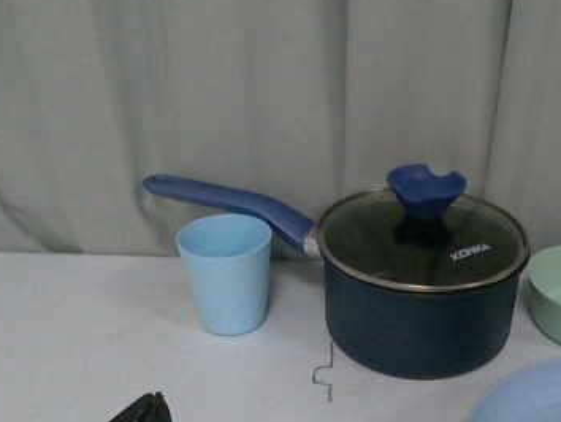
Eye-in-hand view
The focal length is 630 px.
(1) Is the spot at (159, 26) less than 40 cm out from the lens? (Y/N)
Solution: N
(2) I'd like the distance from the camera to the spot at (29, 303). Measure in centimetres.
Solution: Estimated at 60.8 cm.
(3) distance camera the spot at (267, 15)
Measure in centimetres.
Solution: It's about 51.9 cm away.
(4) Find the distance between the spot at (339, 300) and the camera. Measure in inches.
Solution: The depth is 19.4 in.
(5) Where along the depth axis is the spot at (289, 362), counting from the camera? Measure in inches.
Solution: The camera is 20.2 in from the spot at (289, 362).
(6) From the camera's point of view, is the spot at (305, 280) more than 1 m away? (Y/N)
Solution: N
